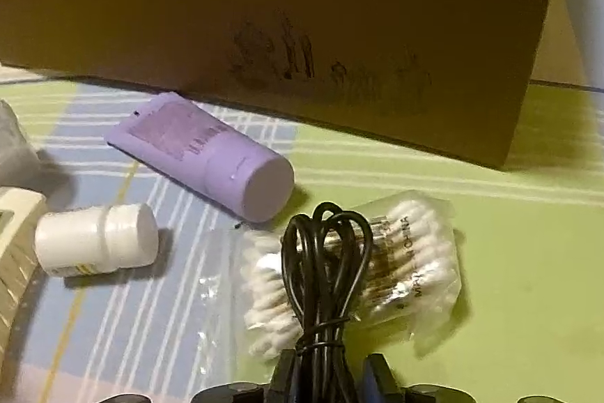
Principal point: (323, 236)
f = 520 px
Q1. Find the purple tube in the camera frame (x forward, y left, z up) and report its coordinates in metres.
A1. (0.215, 0.067, 0.044)

